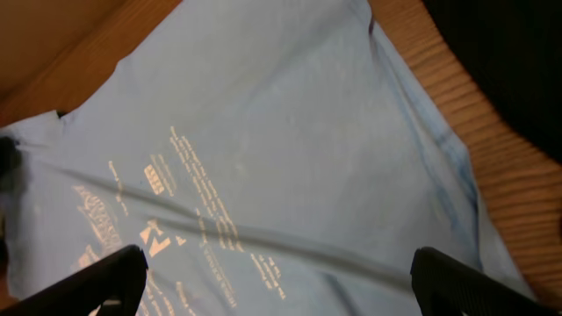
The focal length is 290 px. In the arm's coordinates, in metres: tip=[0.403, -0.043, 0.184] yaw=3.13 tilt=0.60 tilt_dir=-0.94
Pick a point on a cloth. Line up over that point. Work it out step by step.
Cloth: at (258, 156)
Where the gripper would land: (354, 200)
Error right in the picture ≈ -0.105 m
Error up in the picture ≈ 0.043 m
Picture right, in the arm's axes = (cos(yaw), sin(yaw)) = (cos(3.13), sin(3.13)) = (-1.000, 0.012)
Picture up, in the arm's axes = (-sin(yaw), cos(yaw)) = (-0.012, -1.000)
Move = error right * picture right + error up * picture up = -0.105 * (-1.000, 0.012) + 0.043 * (-0.012, -1.000) = (0.104, -0.044) m
New position = tip + move = (0.403, -0.043) + (0.104, -0.044) = (0.507, -0.087) m
Distance to move = sqrt(0.104^2 + (-0.044)^2) = 0.113 m
Lined up to begin with (within 0.02 m)? 0.113 >= 0.02, so no
